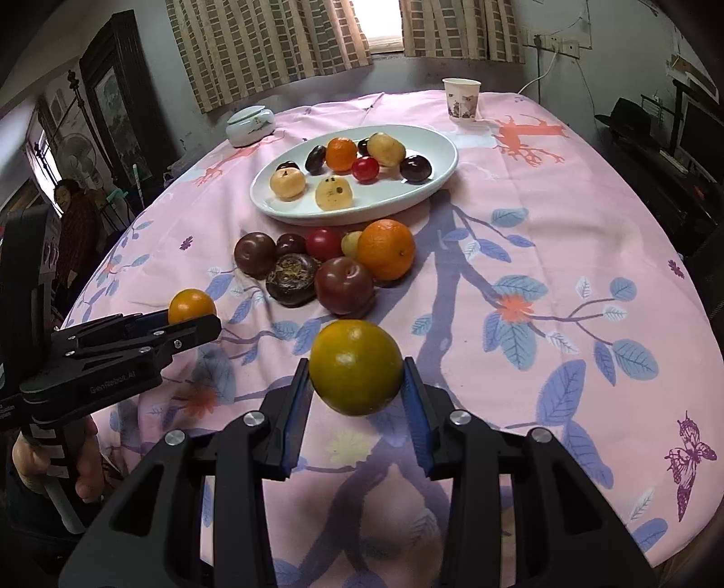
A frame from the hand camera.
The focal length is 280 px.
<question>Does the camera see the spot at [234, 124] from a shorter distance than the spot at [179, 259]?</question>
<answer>nope</answer>
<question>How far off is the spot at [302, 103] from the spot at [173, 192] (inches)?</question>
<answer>approximately 36.2 inches</answer>
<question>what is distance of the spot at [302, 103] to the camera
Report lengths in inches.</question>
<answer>approximately 43.0 inches</answer>
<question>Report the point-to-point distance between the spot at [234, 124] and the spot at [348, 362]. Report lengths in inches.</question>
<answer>approximately 28.5 inches</answer>
